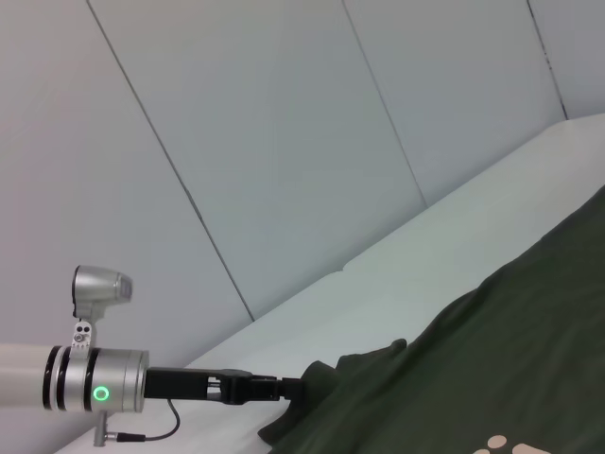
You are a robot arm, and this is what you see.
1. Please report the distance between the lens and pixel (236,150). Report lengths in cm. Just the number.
88.3
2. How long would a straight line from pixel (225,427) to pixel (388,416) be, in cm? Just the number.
20.8
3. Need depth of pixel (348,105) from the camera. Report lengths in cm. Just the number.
96.1
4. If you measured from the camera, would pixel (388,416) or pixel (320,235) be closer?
pixel (388,416)
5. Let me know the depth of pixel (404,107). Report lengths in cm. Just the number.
100.9
